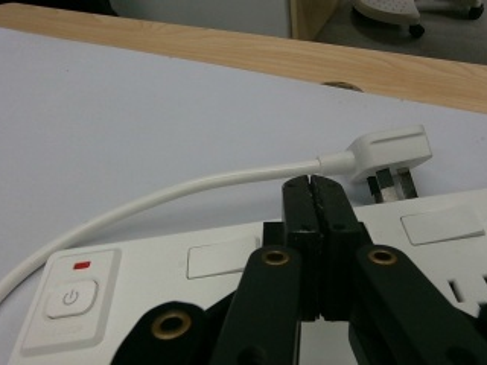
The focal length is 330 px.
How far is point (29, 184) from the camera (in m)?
0.20
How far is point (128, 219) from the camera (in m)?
0.18
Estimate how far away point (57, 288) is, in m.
0.13
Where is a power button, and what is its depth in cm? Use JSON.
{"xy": [72, 300], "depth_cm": 12.3}
